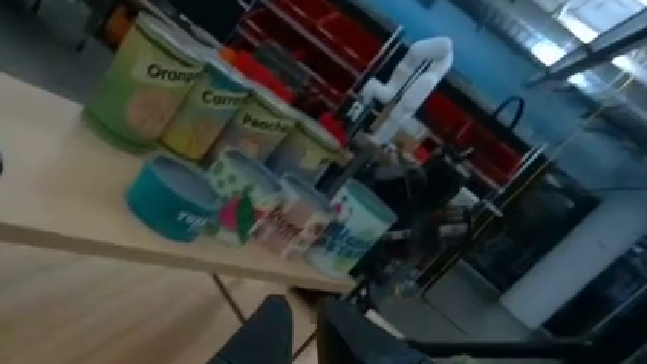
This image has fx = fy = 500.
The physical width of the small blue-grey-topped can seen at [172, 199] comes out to 2.3 in.
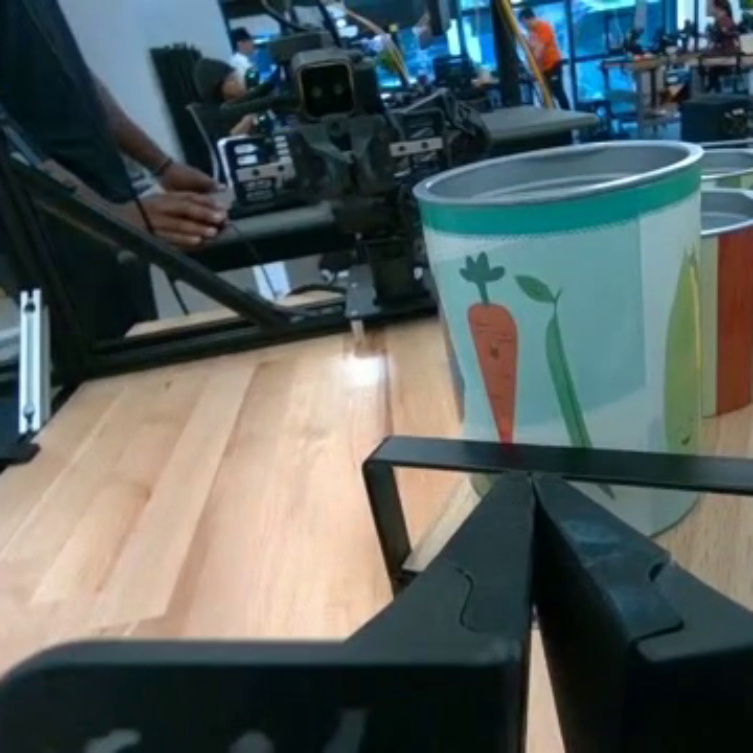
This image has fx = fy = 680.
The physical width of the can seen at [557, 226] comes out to 2.3 in.
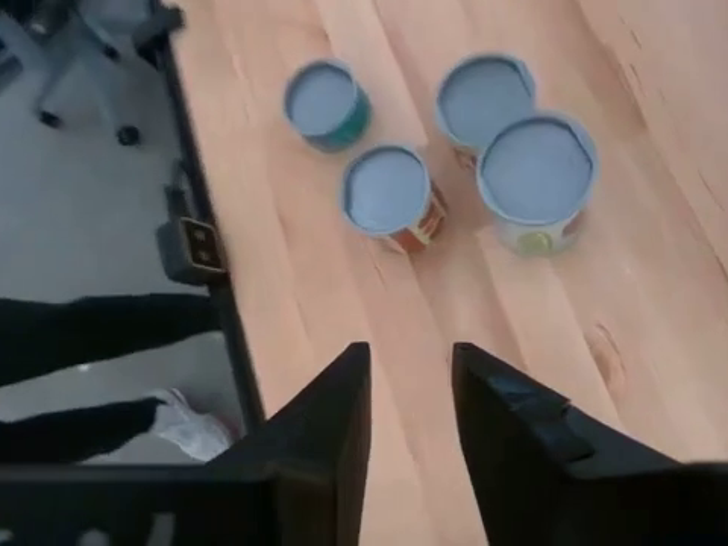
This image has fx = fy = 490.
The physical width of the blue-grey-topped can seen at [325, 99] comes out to 2.3 in.
